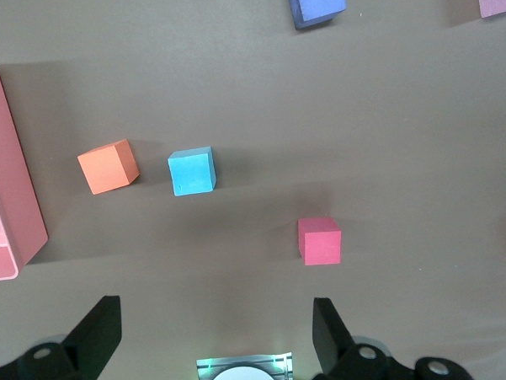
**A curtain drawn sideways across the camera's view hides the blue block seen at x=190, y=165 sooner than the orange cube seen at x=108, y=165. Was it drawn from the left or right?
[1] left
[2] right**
[2]

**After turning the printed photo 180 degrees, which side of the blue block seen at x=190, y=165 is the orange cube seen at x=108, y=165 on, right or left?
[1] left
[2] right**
[2]

